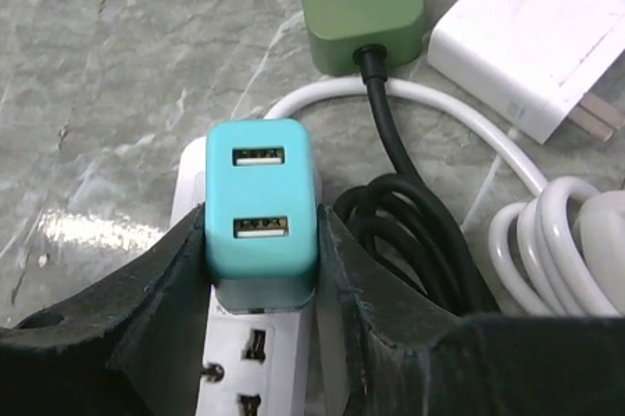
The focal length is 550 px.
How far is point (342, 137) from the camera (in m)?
0.223
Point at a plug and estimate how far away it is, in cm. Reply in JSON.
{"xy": [261, 241], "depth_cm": 12.6}
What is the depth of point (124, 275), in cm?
9.8
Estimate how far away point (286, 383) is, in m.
0.169
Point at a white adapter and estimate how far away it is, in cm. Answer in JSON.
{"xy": [536, 31], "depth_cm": 19.2}
